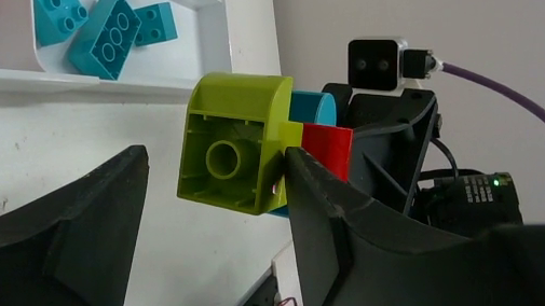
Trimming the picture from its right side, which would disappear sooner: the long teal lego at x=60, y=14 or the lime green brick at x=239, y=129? The lime green brick
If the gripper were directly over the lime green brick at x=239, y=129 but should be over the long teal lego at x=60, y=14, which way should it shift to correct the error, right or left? Left
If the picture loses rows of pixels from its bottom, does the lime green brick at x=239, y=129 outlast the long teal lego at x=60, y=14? No
